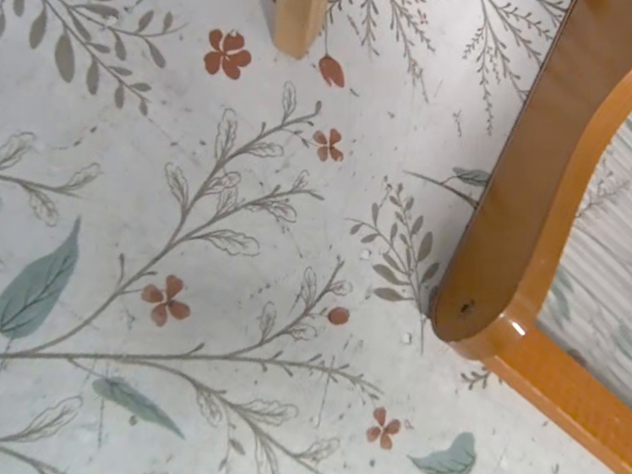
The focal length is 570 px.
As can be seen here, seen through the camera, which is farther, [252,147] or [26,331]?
[252,147]

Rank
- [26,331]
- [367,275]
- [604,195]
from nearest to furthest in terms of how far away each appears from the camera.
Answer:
[26,331]
[367,275]
[604,195]

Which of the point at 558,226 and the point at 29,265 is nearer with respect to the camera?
the point at 29,265

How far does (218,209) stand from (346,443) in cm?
8.3

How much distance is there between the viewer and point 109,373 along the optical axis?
0.528ft

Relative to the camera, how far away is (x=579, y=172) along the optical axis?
19.3 cm

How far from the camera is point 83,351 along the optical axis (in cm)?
15.9

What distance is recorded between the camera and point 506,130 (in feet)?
0.781

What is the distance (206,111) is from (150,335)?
0.069 meters

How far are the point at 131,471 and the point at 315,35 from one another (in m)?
0.143

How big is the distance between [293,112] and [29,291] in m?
0.100

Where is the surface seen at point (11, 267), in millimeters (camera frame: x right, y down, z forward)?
(-85, 8, 154)

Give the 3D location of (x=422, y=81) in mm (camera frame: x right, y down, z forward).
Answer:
(41, -57, 223)

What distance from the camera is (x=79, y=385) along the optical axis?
15.7cm

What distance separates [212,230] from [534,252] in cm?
10.1

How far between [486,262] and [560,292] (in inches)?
2.20

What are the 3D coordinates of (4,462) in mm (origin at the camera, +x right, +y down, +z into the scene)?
(-82, 56, 147)

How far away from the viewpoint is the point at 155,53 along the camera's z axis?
0.179 meters

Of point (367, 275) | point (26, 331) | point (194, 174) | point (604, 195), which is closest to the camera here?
point (26, 331)

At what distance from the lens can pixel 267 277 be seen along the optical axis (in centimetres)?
18.5

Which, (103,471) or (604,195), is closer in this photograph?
(103,471)

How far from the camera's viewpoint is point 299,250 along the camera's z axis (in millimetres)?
191

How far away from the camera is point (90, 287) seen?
162 mm
